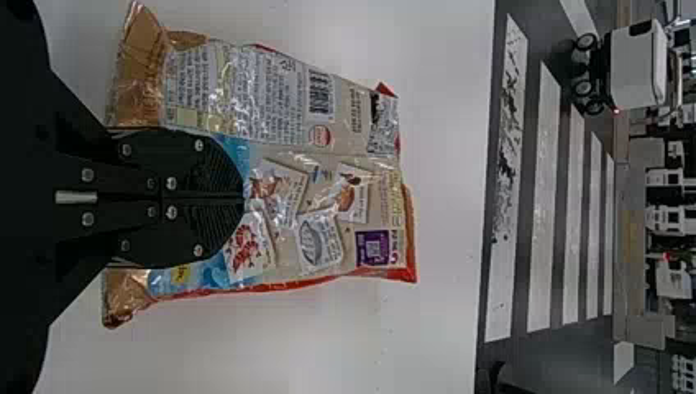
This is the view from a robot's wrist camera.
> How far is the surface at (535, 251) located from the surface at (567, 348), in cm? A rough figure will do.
Roughly 136 cm
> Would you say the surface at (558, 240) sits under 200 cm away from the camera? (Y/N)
N
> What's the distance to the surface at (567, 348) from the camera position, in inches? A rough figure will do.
Roughly 137 in
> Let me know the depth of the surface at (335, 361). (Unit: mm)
Roughly 321 mm
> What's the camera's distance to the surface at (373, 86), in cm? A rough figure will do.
Roughly 37 cm
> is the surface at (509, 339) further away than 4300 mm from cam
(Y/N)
N
